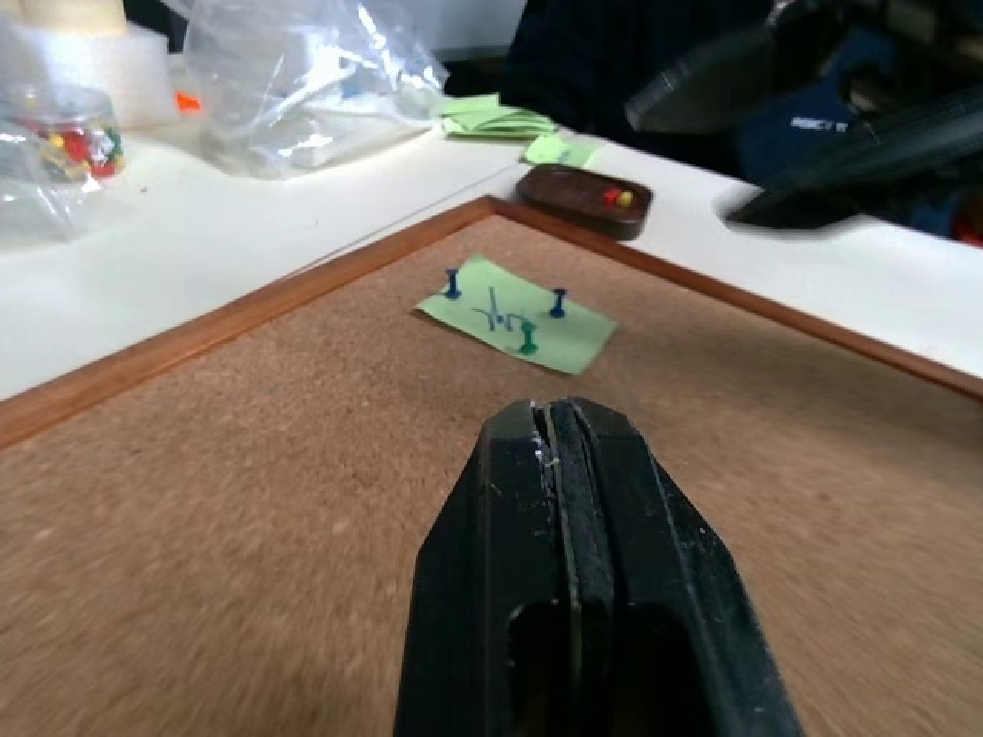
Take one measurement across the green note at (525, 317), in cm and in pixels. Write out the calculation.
Actual size ≈ 7.6 cm
Opposite edges: (447, 283), (599, 349)
Apparent size = sqrt((599 - 447)^2 + (349 - 283)^2) = 166 px
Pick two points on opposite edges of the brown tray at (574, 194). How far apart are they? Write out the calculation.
Actual size ≈ 9.3 cm
Opposite edges: (523, 177), (645, 218)
Apparent size = sqrt((645 - 523)^2 + (218 - 177)^2) = 129 px
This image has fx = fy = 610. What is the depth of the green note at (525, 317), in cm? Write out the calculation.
Depth = focal length * actual size / apparent size = 610 * 7.6 / 166 = 27.9 cm
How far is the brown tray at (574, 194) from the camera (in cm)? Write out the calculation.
Depth = focal length * actual size / apparent size = 610 * 9.3 / 129 = 44.0 cm
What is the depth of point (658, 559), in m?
0.060
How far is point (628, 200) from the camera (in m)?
0.422
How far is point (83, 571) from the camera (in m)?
0.146
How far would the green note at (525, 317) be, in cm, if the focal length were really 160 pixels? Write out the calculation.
Depth = focal length * actual size / apparent size = 160 * 7.6 / 166 = 7.3 cm
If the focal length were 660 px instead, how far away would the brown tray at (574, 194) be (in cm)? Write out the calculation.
Depth = focal length * actual size / apparent size = 660 * 9.3 / 129 = 47.6 cm
